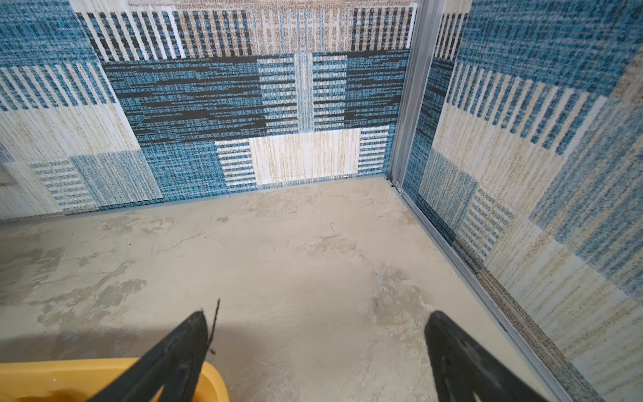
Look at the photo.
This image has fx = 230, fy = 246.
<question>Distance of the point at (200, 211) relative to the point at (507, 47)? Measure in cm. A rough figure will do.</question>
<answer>56 cm</answer>
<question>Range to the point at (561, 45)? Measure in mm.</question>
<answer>242 mm</answer>
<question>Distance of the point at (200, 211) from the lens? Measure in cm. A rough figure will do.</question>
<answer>47 cm</answer>
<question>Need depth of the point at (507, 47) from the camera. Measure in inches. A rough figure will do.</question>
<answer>12 in</answer>
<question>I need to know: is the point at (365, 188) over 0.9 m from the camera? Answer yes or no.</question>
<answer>no</answer>
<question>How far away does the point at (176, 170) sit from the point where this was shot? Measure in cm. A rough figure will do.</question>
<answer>50 cm</answer>
